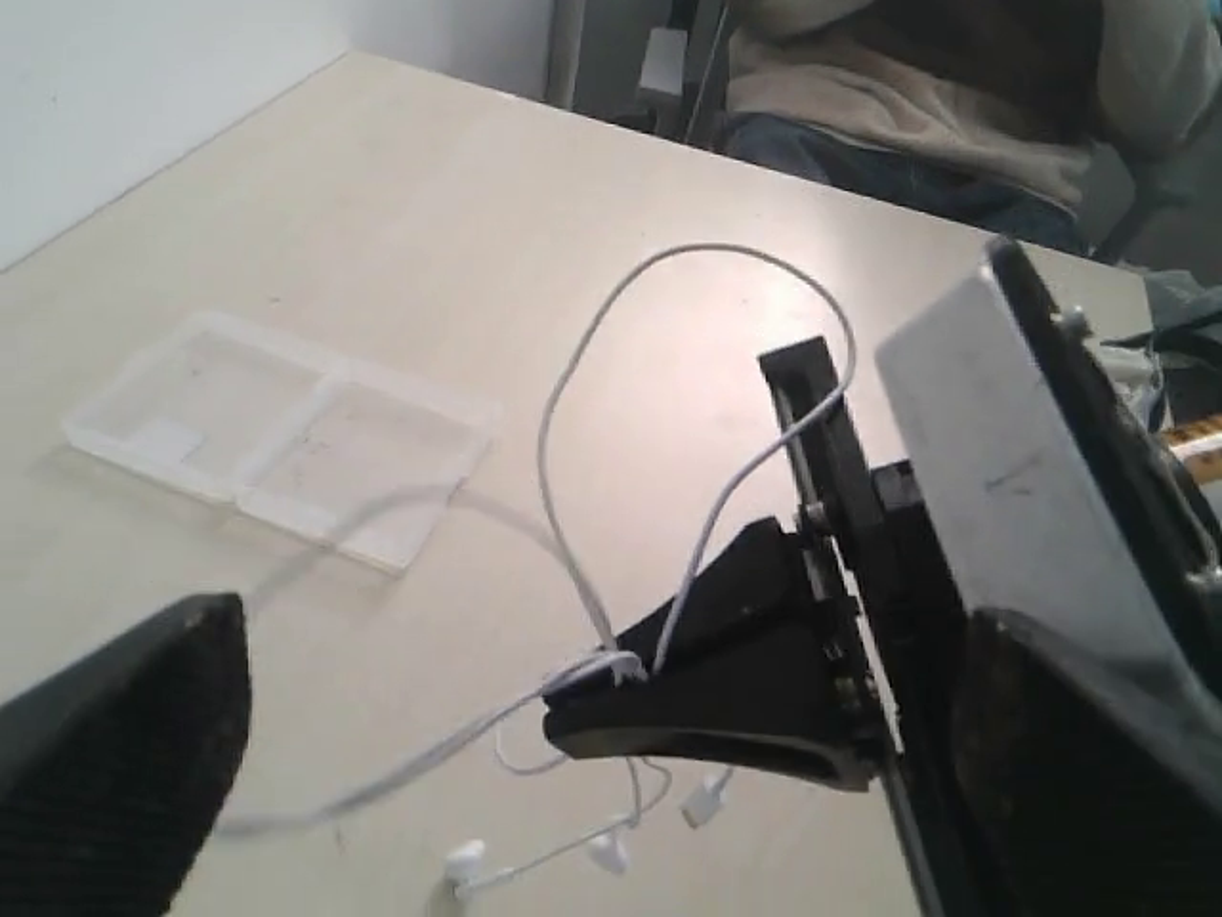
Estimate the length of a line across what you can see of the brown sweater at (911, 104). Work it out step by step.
Real span: about 49.7 cm
Opposite edges: (728, 104), (1207, 104)
Span in the image = 1207 - 728 = 479 px
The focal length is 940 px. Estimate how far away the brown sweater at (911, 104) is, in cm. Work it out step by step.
Distance from the camera = focal length * real span / span in the image = 940 * 49.7 / 479 = 97.5 cm
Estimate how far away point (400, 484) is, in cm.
47.6
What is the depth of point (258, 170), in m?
0.67
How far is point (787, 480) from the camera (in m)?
0.52
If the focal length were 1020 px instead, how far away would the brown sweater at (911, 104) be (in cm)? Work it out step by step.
Distance from the camera = focal length * real span / span in the image = 1020 * 49.7 / 479 = 105.8 cm
